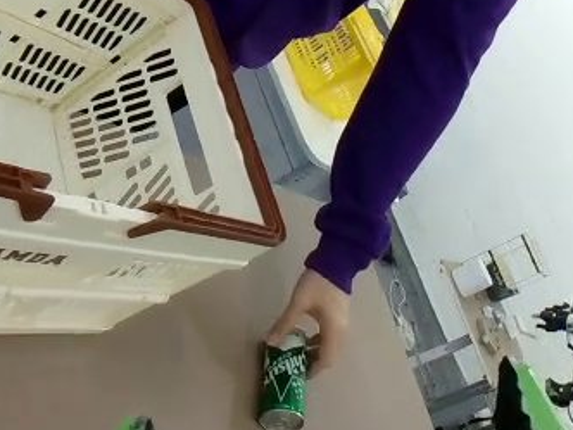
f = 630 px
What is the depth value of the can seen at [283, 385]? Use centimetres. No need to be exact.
68
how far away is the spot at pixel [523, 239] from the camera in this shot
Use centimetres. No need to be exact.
306
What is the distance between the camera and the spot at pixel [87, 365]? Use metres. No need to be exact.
0.51
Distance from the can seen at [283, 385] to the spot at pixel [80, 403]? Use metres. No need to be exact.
0.26
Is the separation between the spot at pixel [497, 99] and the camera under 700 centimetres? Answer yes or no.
Yes.
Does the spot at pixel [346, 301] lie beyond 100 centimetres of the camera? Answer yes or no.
No.
